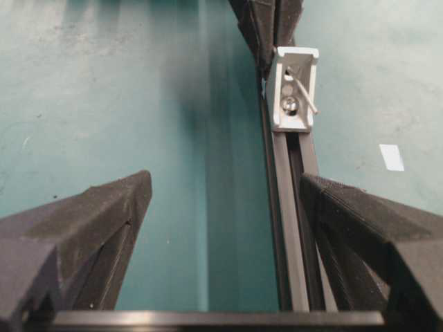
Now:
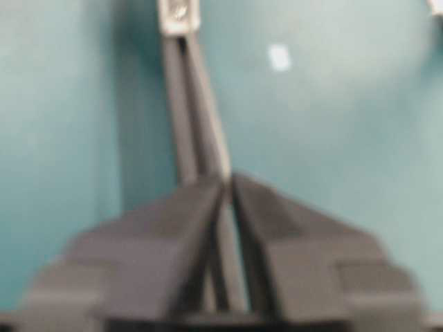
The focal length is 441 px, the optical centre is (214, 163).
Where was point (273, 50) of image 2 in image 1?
[383, 149]
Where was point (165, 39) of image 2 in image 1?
[274, 132]
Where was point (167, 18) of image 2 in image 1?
[279, 110]
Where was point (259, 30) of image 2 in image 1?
[367, 124]
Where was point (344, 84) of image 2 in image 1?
out of view
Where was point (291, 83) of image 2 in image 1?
[405, 188]
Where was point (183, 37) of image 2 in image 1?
[293, 132]
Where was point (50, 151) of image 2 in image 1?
hidden
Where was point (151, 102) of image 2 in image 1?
[246, 196]
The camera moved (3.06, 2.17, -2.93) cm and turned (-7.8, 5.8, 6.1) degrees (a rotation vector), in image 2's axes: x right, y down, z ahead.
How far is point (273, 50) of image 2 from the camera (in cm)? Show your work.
Same point in image 1: (383, 149)
Lens distortion: small
Without the rotation = (383, 149) rotated by (7.8, -5.8, -6.1) degrees = (330, 74)
Shift in x = 330 - 273 = 57 px
Pixels from centre = 330 - 214 = 116 px
Depth = (focal length * move right - pixels from centre * move ahead) / shift = (441 * 3.06 - 116 * (-2.93)) / 57 = (1349.46 - (-339.88)) / 57 = 1689.34 / 57 = 29.6 cm
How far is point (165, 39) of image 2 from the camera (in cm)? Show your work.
Same point in image 1: (274, 132)
Lens distortion: small
Without the rotation = (274, 132) rotated by (7.8, -5.8, -6.1) degrees = (223, 67)
Shift in x = 223 - 165 = 58 px
Pixels from centre = 223 - 214 = 9 px
Depth = (focal length * move right - pixels from centre * move ahead) / shift = (441 * 3.06 - 9 * (-2.93)) / 58 = (1349.46 - (-26.37)) / 58 = 1375.83 / 58 = 23.7 cm
